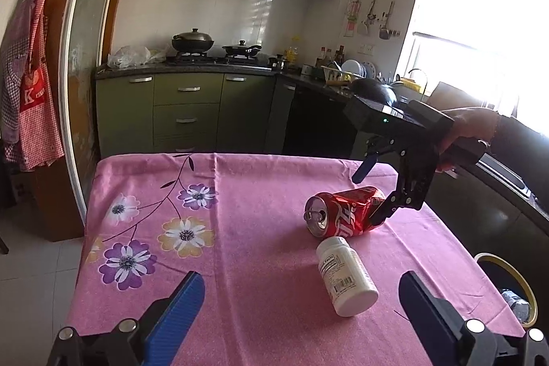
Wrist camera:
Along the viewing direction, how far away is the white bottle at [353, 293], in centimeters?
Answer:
I'd estimate 21.4 centimeters.
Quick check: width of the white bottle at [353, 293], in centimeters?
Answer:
Roughly 4.2 centimeters.
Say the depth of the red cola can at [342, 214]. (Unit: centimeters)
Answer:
The depth is 29.9 centimeters.
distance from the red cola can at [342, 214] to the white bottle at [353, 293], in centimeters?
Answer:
roughly 11.0 centimeters
